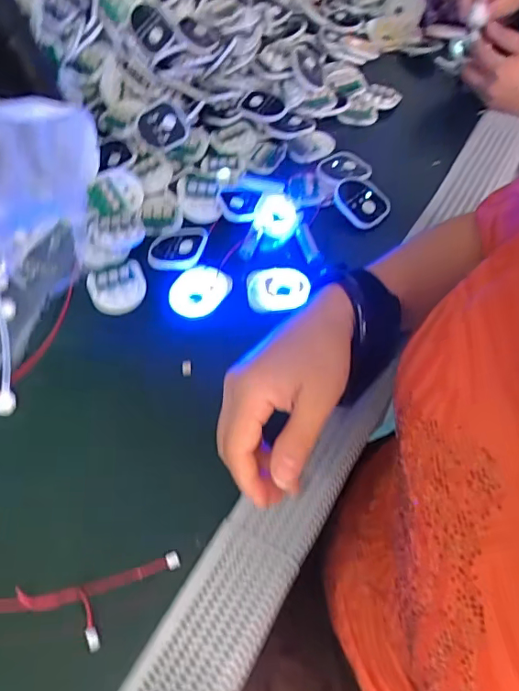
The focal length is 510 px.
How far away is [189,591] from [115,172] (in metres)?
0.41

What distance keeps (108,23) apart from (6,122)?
0.721ft

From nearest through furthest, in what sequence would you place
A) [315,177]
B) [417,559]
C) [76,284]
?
[417,559] → [76,284] → [315,177]

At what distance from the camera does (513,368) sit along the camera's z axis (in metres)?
0.27

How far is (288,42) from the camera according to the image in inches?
27.20

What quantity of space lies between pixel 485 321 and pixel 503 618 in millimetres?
148

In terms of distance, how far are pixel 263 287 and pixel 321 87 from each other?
32.8cm

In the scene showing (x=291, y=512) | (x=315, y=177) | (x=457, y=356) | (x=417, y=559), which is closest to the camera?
(x=417, y=559)

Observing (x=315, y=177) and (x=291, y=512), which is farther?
(x=315, y=177)

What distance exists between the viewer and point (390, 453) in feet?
1.45

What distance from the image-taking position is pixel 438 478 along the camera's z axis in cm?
26.8

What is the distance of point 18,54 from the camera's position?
53.4 centimetres

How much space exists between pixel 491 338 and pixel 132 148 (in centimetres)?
46.5

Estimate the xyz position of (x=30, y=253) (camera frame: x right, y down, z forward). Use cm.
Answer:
(-21.8, -8.8, 48.5)

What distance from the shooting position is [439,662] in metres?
0.23

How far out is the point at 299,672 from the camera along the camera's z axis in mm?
421

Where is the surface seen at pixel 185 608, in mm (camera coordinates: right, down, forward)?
(-46, 163, 316)

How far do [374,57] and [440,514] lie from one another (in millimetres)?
716

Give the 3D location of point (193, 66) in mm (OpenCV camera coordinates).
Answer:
(-79, -337, 615)

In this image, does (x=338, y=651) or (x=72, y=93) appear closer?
(x=338, y=651)

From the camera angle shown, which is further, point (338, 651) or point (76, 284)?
point (76, 284)

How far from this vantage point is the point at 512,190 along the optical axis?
37.6 centimetres

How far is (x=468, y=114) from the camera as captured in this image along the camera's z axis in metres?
0.72
